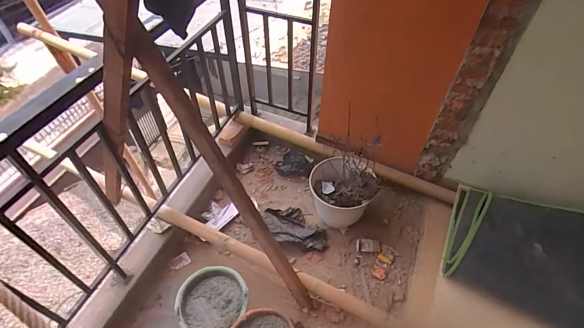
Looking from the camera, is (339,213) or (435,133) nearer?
(435,133)

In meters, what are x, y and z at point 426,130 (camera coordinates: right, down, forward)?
(0.534, -0.134, 1.372)

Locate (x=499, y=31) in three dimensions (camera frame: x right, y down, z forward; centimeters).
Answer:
(61.9, -39.5, 102.8)

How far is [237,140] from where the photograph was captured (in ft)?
5.887

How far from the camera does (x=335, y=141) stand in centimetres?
162.1

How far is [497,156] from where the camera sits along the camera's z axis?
1351 millimetres

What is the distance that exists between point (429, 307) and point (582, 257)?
0.541 meters

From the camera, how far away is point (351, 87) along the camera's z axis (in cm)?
129.8

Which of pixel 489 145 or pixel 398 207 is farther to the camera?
pixel 398 207

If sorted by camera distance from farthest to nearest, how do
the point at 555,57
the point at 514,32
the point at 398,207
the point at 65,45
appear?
the point at 65,45, the point at 398,207, the point at 555,57, the point at 514,32

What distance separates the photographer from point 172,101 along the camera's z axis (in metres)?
0.866

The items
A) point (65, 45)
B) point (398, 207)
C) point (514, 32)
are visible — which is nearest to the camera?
point (514, 32)

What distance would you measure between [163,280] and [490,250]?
1.304 meters

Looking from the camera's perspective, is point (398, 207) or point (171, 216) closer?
point (171, 216)

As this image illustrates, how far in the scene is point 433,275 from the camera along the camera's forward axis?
1.396 meters

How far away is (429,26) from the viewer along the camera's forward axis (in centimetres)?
100.4

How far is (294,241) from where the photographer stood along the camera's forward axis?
153.3 cm

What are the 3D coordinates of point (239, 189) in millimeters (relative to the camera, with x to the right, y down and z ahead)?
(-159, 77, 1055)

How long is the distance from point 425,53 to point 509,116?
52.9cm

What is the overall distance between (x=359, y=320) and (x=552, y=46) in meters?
1.270

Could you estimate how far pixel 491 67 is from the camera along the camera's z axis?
3.664 feet

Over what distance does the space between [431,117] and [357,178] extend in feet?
1.192

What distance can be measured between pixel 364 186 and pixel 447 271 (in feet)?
1.431
